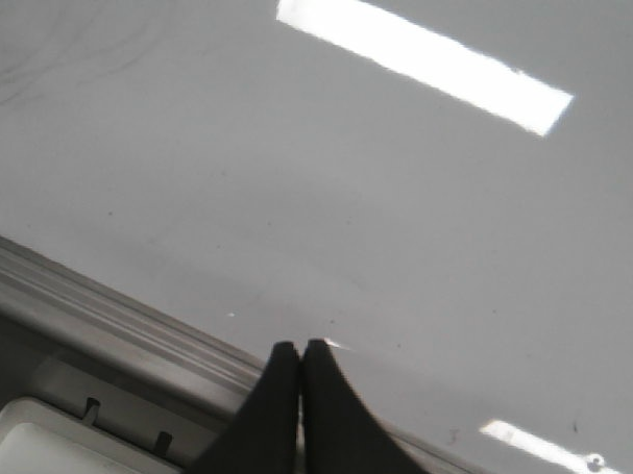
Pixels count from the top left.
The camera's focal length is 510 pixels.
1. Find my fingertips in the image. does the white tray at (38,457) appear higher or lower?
lower
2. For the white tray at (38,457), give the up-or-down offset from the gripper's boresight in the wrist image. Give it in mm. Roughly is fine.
132 millimeters down
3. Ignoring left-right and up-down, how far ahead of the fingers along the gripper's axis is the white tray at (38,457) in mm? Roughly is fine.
117 millimeters
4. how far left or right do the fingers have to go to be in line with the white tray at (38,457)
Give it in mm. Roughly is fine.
139 millimeters left
